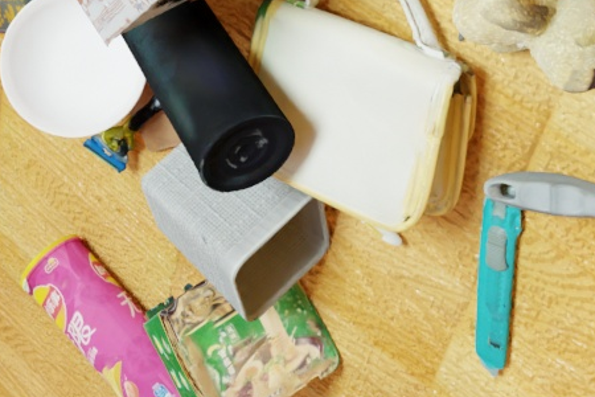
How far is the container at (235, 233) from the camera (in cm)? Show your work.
Opposite edges: (176, 147), (300, 279)
Real size parallel to the image plane ~ 13.6 cm
Size in the image = sqrt((300 - 176)**2 + (279 - 147)**2) = 181 px
Focal length ~ 1210 px
Depth = focal length * real size / size in the image = 1210 * 13.6 / 181 = 90.9 cm
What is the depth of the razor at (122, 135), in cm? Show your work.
Opposite edges: (87, 149), (160, 103)
Real size parallel to the image plane ~ 7.1 cm
Size in the image = sqrt((160 - 87)**2 + (149 - 103)**2) = 86 px
Depth = focal length * real size / size in the image = 1210 * 7.1 / 86 = 99.9 cm
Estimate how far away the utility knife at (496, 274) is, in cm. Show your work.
Opposite edges: (504, 202), (485, 368)
Real size parallel to the image plane ~ 11.1 cm
Size in the image = sqrt((504 - 485)**2 + (368 - 202)**2) = 167 px
Depth = focal length * real size / size in the image = 1210 * 11.1 / 167 = 80.4 cm
